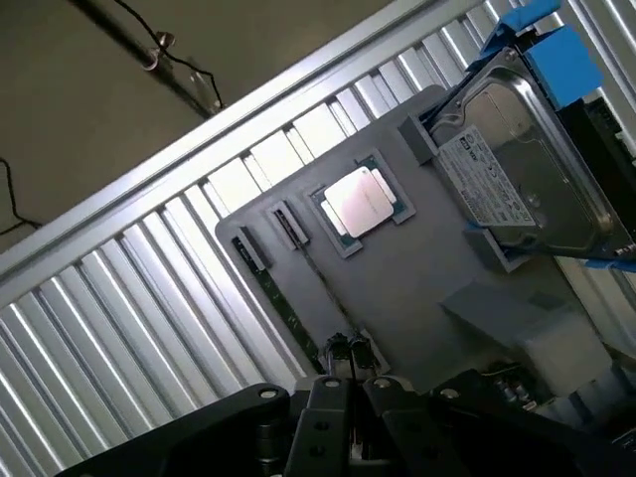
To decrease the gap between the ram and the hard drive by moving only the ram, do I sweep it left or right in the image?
Right.
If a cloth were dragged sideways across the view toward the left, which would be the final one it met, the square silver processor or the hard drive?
The square silver processor.
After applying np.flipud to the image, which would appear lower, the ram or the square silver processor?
The square silver processor.
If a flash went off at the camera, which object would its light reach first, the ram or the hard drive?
The hard drive.
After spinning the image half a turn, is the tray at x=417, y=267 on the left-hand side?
Yes.
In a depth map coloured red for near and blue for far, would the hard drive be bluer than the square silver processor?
No.
